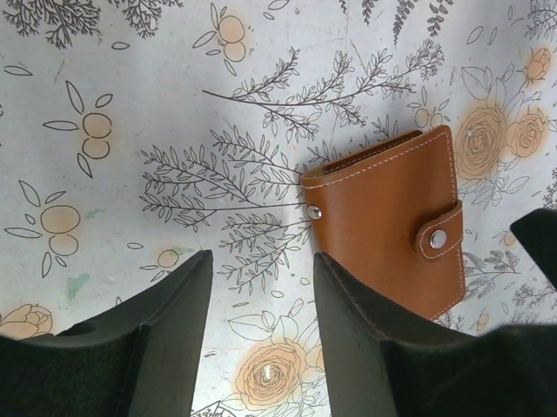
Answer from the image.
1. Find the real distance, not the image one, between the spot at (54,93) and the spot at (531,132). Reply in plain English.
Going straight from the spot at (54,93) to the spot at (531,132) covers 25.2 cm.
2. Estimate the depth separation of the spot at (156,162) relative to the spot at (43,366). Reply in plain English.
The depth offset of the spot at (156,162) relative to the spot at (43,366) is 10.0 cm.
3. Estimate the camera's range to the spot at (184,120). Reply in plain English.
Along the camera's viewing axis, the spot at (184,120) is 14.2 cm out.
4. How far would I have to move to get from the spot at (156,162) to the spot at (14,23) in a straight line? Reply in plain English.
The Euclidean distance from the spot at (156,162) to the spot at (14,23) measures 6.1 cm.
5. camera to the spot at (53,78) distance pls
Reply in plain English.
The range from the camera to the spot at (53,78) is 12.1 cm.
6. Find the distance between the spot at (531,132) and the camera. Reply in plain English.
As far as I can tell, the spot at (531,132) is 23.0 cm from the camera.
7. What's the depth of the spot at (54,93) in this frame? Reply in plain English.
The photo places the spot at (54,93) at a depth of 12.2 cm.
